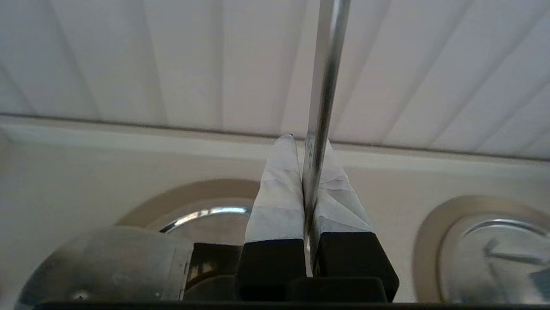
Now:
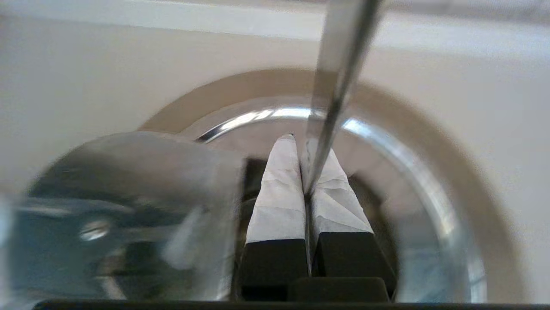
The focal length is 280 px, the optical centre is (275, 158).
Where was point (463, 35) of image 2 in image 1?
[346, 155]
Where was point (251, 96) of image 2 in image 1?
[201, 198]
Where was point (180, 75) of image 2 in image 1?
[148, 183]
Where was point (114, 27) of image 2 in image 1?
[99, 148]
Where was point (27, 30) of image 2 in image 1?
[29, 150]
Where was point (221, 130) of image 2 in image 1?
[176, 224]
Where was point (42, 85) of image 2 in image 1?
[35, 192]
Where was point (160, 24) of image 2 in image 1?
[136, 147]
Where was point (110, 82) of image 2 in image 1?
[92, 189]
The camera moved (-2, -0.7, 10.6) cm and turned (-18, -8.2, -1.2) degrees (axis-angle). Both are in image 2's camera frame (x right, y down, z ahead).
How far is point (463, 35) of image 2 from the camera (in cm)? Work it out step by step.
Match in image 1: (346, 155)
Lens distortion: small
Without the rotation = (346, 155) rotated by (18, 8.2, 1.2) degrees = (397, 63)
Parallax in x = 397 - 463 = -66 px
Pixels from centre = 397 - 275 = 122 px
Depth = (focal length * move right - pixels from centre * move ahead) / parallax = (280 * (-2) - 122 * 10.6) / (-66) = (-560 - 1293.2) / (-66) = -1853.2 / (-66) = 28.1 cm
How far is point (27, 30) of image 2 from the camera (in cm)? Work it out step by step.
Match in image 1: (29, 150)
Lens distortion: small
Without the rotation = (29, 150) rotated by (18, 8.2, 1.2) degrees = (82, 59)
Parallax in x = 82 - 27 = 55 px
Pixels from centre = 82 - 275 = -193 px
Depth = (focal length * move right - pixels from centre * move ahead) / parallax = (280 * (-2) - (-193) * 10.6) / 55 = (-560 - (-2045.8)) / 55 = 1485.8 / 55 = 27.0 cm
